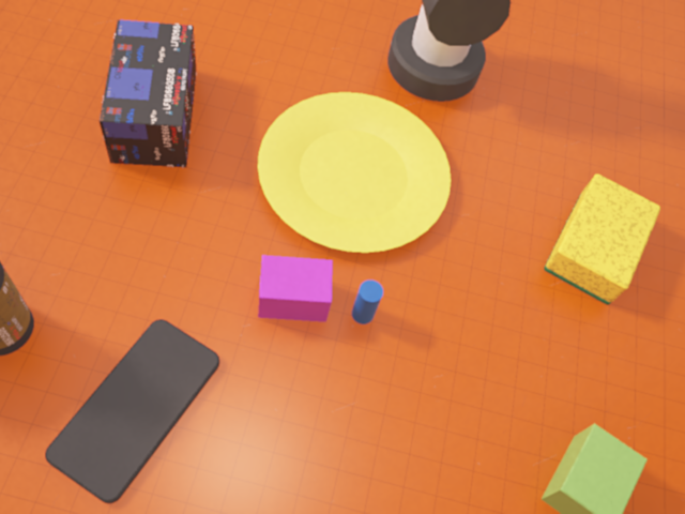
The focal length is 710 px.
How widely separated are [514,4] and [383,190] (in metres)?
0.342

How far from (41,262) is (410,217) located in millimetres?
347

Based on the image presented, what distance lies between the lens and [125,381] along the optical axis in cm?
59.0

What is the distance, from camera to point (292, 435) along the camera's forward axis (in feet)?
1.953

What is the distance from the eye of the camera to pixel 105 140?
2.192ft

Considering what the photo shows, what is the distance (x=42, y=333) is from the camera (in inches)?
23.98

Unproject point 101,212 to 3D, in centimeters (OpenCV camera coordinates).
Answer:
(-22.9, -4.2, 67.3)

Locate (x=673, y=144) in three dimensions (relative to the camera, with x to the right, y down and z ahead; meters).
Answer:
(0.375, -0.128, 0.808)

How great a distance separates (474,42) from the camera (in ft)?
2.385

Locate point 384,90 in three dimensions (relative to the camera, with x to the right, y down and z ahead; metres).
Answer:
(0.047, -0.185, 0.792)

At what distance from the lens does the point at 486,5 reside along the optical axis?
26.99 inches

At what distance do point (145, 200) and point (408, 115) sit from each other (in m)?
0.288

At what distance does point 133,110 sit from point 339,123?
0.214 meters

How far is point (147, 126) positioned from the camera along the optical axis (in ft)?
2.138

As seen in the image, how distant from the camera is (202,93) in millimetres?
757

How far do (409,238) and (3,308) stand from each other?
1.177 feet

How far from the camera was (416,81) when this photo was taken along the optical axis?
77.1 cm
